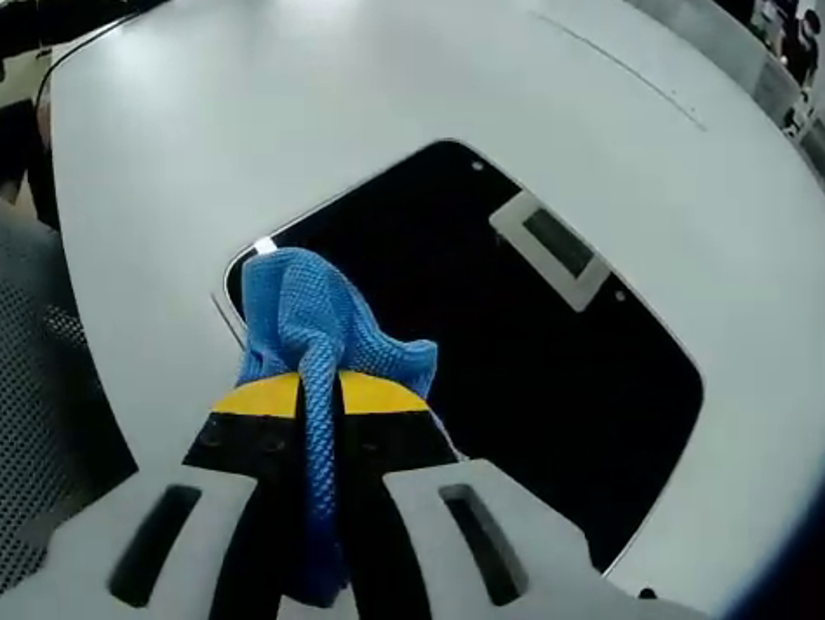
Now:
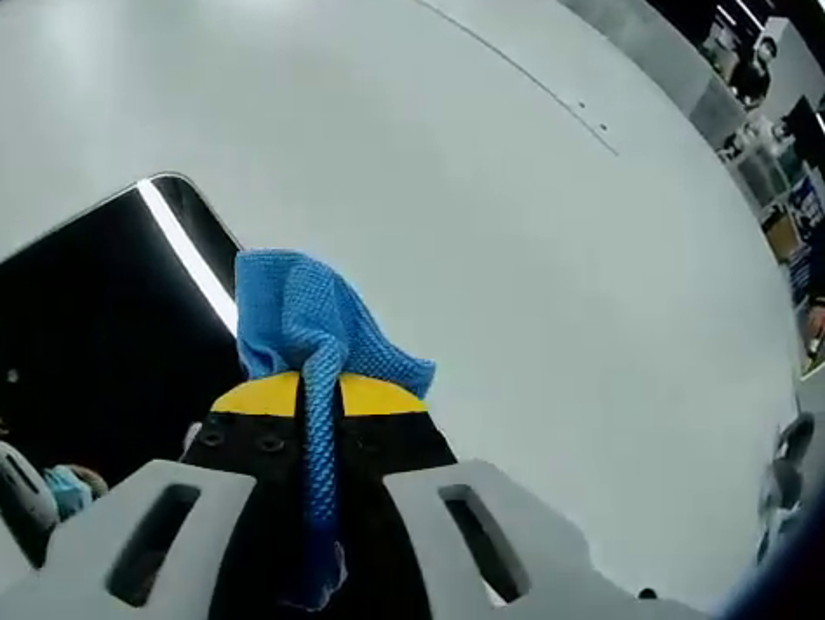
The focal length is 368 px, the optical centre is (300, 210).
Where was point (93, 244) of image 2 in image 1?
[413, 194]
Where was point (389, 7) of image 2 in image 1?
[519, 21]
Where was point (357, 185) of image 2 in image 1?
[570, 151]
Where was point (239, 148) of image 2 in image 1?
[486, 126]
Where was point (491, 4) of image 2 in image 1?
[583, 12]
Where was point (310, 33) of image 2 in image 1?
[481, 43]
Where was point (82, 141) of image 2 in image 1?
[349, 120]
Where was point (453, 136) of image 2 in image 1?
[607, 119]
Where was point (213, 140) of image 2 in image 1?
[464, 120]
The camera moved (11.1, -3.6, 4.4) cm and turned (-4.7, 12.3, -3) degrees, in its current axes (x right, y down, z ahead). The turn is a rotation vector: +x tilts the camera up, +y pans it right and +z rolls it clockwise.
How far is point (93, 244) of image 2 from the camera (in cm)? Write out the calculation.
In image 1: (413, 194)
Lens distortion: too large to triangulate
Estimated depth ~ 14.6 cm
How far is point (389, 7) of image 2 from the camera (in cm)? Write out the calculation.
In image 1: (519, 21)
Lens distortion: too large to triangulate
Estimated depth ~ 34.2 cm
